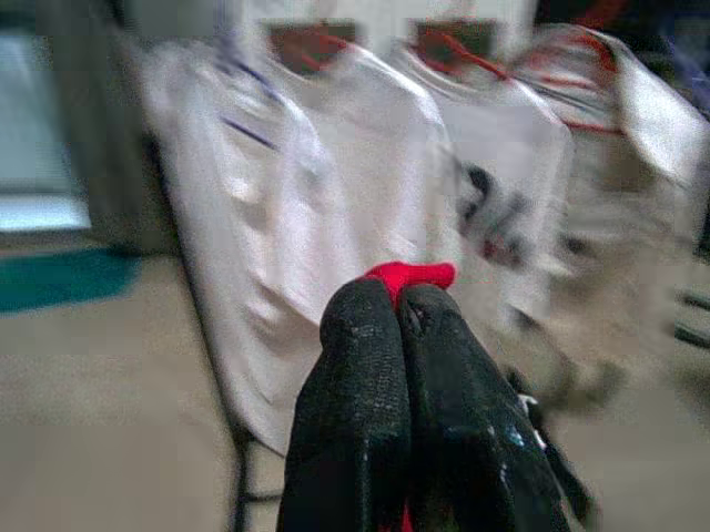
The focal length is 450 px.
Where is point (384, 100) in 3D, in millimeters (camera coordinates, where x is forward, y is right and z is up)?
(469, 24, 174)

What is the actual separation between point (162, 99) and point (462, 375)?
0.595m

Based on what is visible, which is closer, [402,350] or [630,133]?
[402,350]

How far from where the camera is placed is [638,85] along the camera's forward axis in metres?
0.524

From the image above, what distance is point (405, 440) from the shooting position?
0.194 feet

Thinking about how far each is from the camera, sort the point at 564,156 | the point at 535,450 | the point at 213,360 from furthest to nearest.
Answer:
the point at 213,360 > the point at 564,156 > the point at 535,450

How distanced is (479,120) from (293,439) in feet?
1.732

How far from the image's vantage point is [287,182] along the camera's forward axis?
49.5 centimetres

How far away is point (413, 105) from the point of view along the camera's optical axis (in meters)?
0.446

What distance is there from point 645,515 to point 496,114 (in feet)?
2.797

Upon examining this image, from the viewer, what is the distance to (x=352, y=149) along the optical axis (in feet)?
1.705

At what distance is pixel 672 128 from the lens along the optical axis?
1.711ft

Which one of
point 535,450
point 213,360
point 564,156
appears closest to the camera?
point 535,450

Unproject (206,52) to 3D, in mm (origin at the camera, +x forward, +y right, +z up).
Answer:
(506, -174, 243)

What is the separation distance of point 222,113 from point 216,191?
9.5 centimetres

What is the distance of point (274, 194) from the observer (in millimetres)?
512

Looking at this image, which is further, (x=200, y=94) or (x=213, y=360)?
(x=213, y=360)

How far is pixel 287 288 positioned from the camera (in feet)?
1.766

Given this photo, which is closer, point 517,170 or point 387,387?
point 387,387

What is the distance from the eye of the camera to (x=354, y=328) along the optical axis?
7.1cm

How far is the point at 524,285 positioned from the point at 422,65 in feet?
0.971

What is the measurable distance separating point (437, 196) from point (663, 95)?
302mm

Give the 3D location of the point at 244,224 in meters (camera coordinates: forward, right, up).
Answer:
(0.561, -0.145, 0.054)
